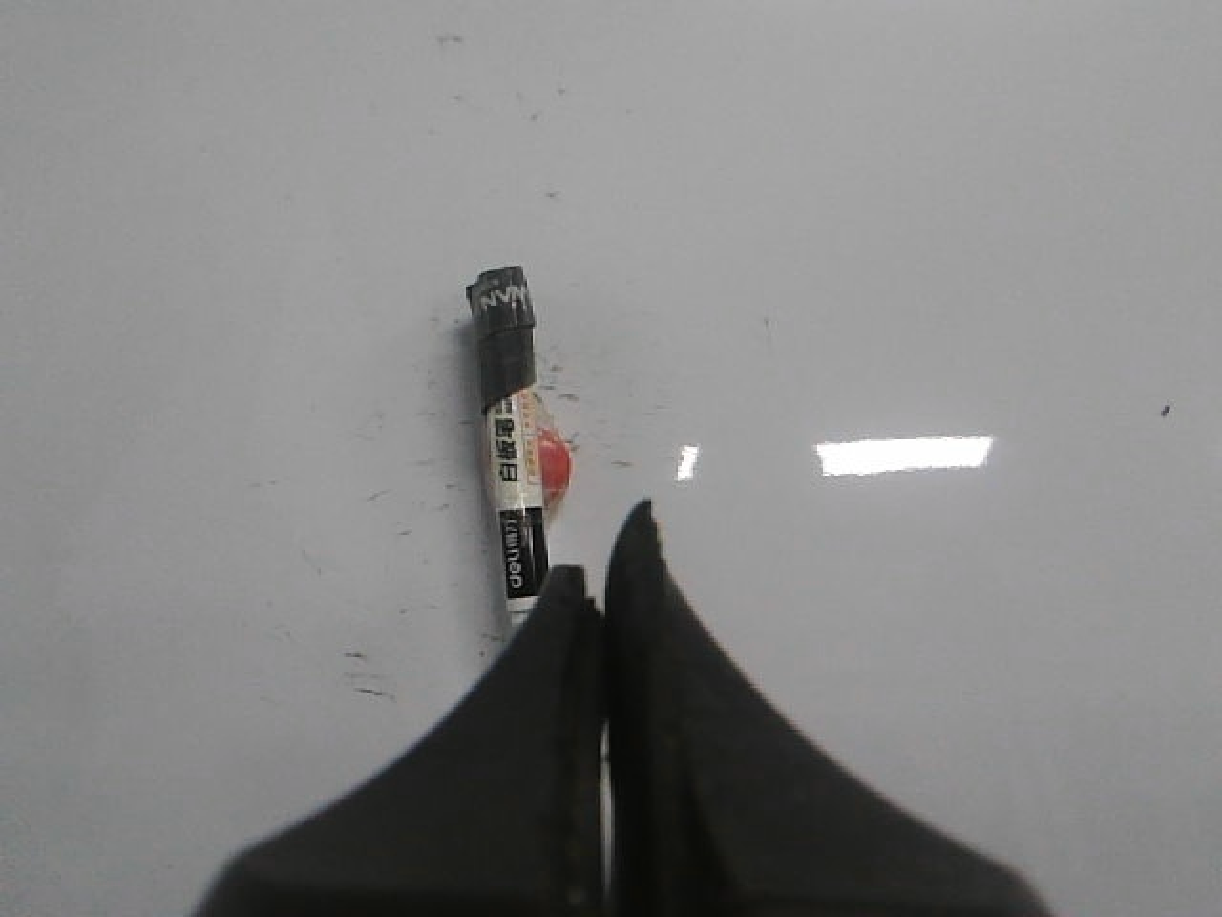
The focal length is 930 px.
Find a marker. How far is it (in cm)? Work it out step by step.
Position in the image: (499, 297)
Edges: (488, 449), (539, 443)
Span in pixels = sqrt((539 - 488)**2 + (449 - 443)**2) = 51 px
Real span ~ 1.6 cm
Distance from the camera = focal length * real span / span in pixels = 930 * 1.6 / 51 = 29.2 cm
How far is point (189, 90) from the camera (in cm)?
36.0
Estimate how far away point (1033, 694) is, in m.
0.307
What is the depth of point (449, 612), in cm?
31.4
